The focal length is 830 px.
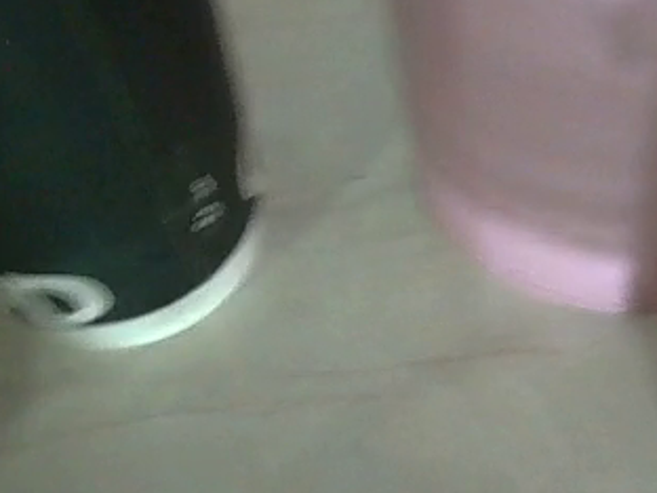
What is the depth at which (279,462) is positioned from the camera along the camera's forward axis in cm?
16.2

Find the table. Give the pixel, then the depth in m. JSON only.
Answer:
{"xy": [373, 485], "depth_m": 0.155}

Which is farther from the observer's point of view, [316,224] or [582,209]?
[316,224]

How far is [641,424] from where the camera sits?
0.494ft

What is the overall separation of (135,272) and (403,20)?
0.07 metres

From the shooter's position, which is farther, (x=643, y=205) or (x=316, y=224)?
(x=316, y=224)

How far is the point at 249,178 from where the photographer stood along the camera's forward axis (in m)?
0.18

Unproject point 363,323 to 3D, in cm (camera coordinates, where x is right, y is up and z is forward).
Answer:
(0.8, -1.7, 18.0)

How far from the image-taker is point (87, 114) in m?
0.14

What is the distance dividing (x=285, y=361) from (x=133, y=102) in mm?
64

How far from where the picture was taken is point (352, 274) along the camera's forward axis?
0.19 meters

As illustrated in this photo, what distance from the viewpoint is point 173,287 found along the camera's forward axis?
0.18 metres

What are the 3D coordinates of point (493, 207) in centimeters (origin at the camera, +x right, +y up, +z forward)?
(3.3, 0.8, 16.4)

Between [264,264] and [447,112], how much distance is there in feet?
0.21

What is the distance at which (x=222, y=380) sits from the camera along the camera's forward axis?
178mm

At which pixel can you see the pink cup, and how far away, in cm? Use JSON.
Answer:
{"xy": [647, 43], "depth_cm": 12.2}

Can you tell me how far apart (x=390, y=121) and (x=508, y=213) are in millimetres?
66

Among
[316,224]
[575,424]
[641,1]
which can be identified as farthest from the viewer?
[316,224]

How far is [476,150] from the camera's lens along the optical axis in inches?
6.11
